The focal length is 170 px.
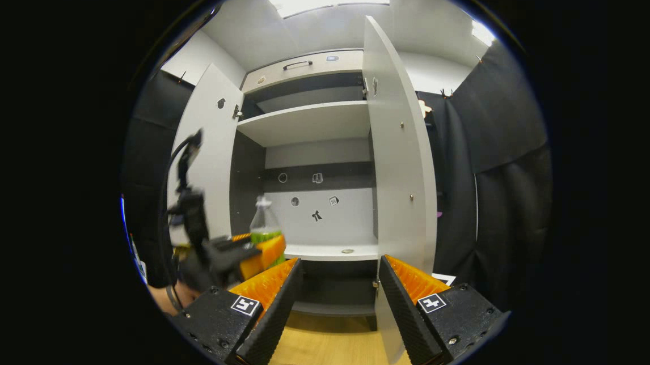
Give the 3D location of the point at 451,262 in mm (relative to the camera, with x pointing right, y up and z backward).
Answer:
(892, -609, -813)

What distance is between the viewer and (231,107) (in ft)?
1.710

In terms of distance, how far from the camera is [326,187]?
31.69 inches

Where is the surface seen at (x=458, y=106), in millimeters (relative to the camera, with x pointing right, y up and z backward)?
(1009, 728, -853)

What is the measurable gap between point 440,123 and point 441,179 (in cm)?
46.4

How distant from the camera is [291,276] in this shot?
0.365 feet

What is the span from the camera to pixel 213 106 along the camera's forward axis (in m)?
0.418

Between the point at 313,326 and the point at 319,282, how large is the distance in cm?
22.5

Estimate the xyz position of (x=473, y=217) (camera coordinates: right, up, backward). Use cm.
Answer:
(102.9, -24.2, -81.2)

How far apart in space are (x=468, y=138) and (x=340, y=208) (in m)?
1.109

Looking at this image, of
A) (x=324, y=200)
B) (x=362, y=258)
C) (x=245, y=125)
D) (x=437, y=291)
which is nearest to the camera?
(x=437, y=291)

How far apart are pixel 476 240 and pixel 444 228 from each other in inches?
14.56

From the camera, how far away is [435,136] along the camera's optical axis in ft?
3.009

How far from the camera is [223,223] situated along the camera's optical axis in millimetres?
509

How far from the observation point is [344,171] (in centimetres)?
79.6

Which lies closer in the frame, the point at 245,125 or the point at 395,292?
the point at 395,292

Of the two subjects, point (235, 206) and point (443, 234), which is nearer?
point (235, 206)

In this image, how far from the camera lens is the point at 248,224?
67.2 centimetres

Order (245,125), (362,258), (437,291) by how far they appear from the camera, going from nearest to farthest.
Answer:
(437,291) < (362,258) < (245,125)

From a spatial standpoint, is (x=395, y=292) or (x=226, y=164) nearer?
(x=395, y=292)

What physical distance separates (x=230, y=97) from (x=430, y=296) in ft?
2.514

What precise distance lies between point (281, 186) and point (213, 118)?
52.9cm

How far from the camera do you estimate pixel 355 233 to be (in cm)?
75.5
